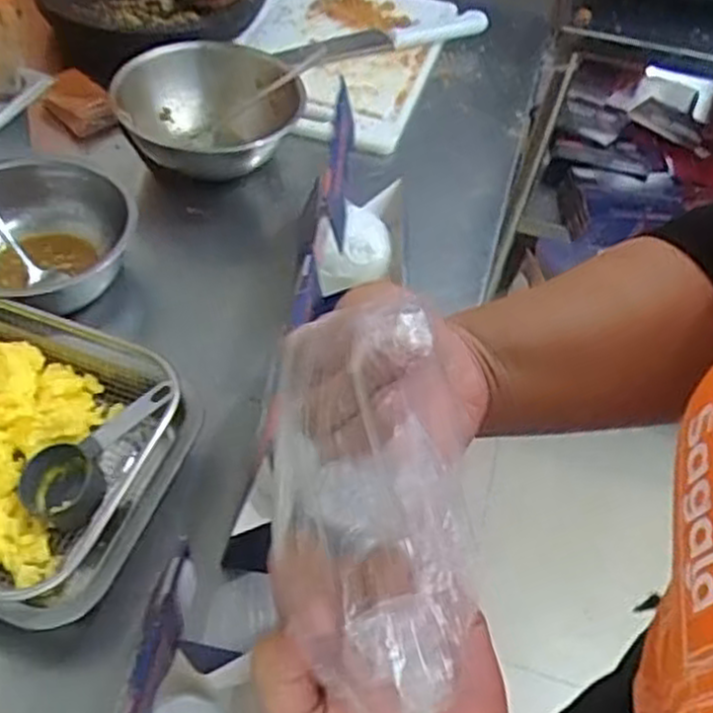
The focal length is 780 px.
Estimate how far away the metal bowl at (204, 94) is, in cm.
83.1
